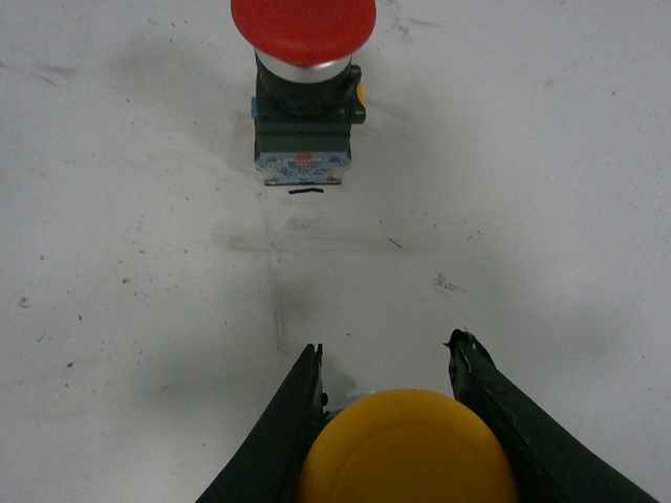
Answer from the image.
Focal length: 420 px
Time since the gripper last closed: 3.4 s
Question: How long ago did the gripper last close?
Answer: The gripper last closed 3.4 s ago.

Question: Which has more distance from the camera: the red-capped button at <304, 63> or the point at <59, 203>?
Answer: point at <59, 203>

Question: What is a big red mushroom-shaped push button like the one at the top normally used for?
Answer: It is normally pressed to stop a machine, often in an emergency.

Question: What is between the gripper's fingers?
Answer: A round orange-yellow domed object

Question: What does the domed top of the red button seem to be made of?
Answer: Smooth plastic

Question: What distance is the yellow button at <409, 450> from the camera at? [centimetres] Just the number.
Answer: 6.8

